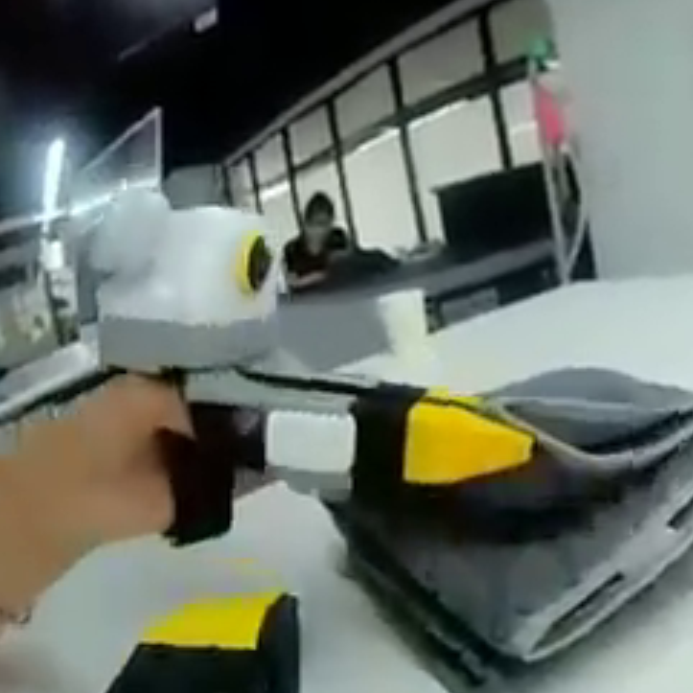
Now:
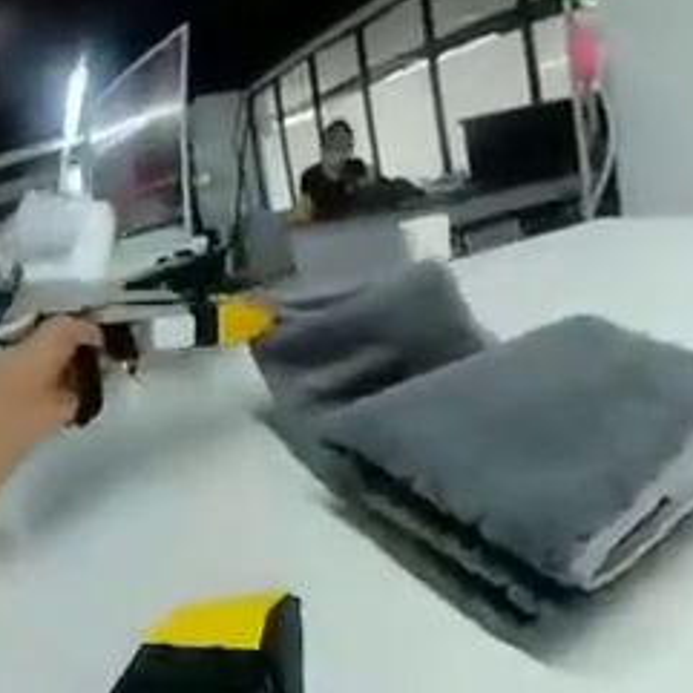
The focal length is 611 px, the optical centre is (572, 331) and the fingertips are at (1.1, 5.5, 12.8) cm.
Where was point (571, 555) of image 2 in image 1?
[514, 627]
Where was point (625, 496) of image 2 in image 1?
[573, 573]
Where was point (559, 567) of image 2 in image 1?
[502, 638]
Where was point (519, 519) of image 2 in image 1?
[469, 587]
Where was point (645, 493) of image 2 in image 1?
[596, 570]
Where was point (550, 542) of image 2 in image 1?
[495, 612]
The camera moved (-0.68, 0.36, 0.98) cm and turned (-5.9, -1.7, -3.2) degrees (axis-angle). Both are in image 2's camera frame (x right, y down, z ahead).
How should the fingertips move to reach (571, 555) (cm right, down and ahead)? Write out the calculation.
Same point in image 1: (514, 627)
Lens distortion: too large to triangulate
Estimated depth ≈ 18.1 cm
Right of the camera ≈ 0.0 cm
Down from the camera ≈ 7.0 cm
Offset = (right, down, depth) − fingertips = (0.0, 7.0, 18.1) − (1.1, 5.5, 12.8) = (-1.1, 1.5, 5.3) cm
Would the fingertips close on that exact spot? no
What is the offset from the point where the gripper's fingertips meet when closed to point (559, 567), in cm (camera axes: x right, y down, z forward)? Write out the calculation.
Same point in image 1: (502, 638)
Lens distortion: too large to triangulate
Estimated depth ≈ 18.0 cm
Right of the camera ≈ -0.4 cm
Down from the camera ≈ 7.4 cm
Offset = (right, down, depth) − fingertips = (-0.4, 7.4, 18.0) − (1.1, 5.5, 12.8) = (-1.5, 1.9, 5.2) cm
Would the fingertips close on that exact spot? no
